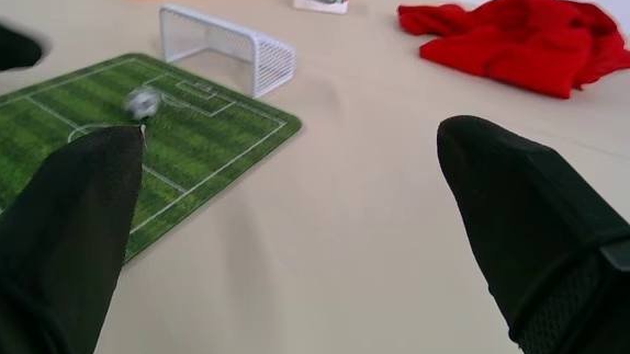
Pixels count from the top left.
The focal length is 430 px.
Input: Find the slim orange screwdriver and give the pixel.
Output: slim orange screwdriver not visible
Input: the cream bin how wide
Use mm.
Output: can't see any cream bin
